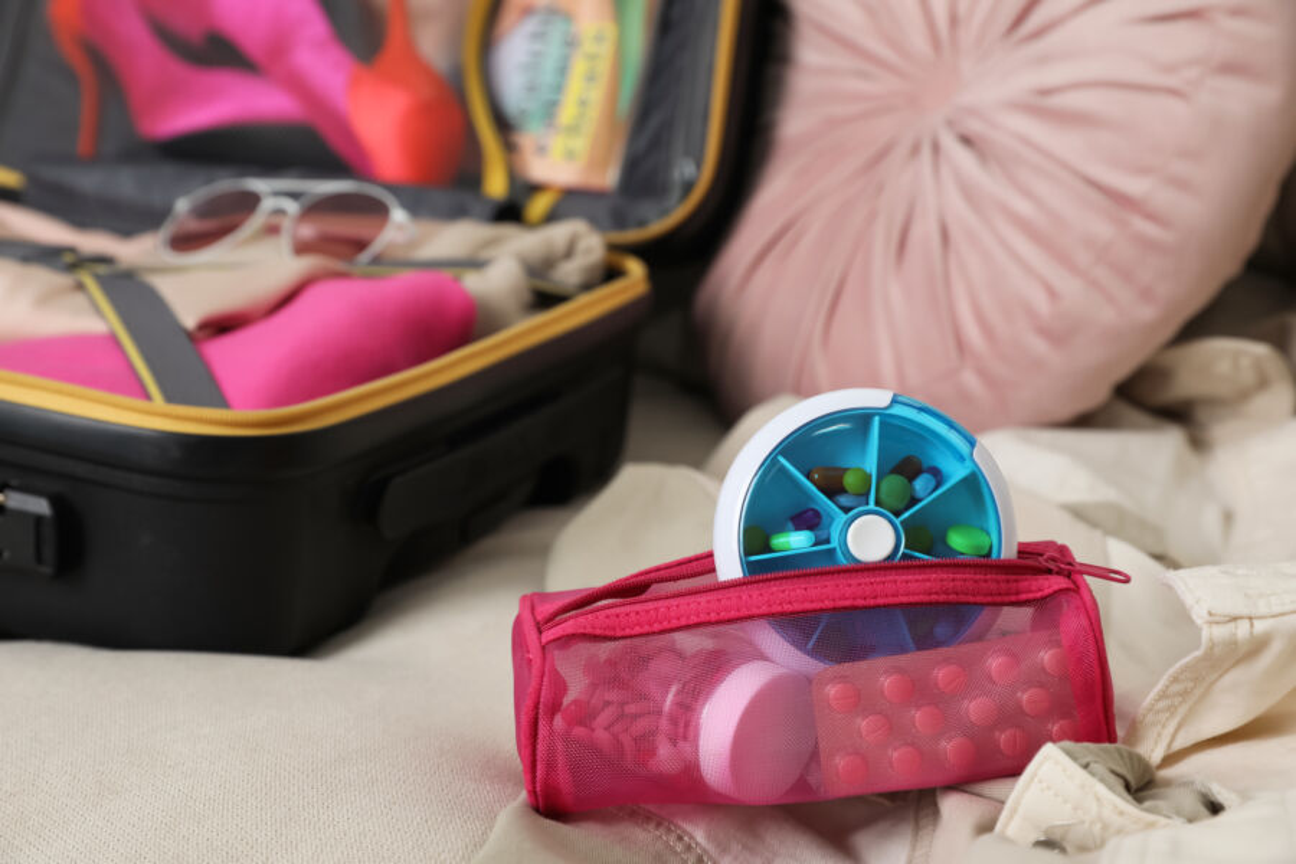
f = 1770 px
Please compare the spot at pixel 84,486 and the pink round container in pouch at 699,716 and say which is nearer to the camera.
pink round container in pouch at 699,716
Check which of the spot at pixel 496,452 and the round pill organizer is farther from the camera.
spot at pixel 496,452
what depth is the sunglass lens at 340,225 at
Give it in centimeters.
92.7
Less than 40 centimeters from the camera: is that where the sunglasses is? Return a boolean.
false
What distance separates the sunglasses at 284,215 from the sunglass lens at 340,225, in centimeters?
3.2
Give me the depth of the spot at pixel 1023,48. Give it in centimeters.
81.4
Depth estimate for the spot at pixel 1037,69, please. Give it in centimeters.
79.9
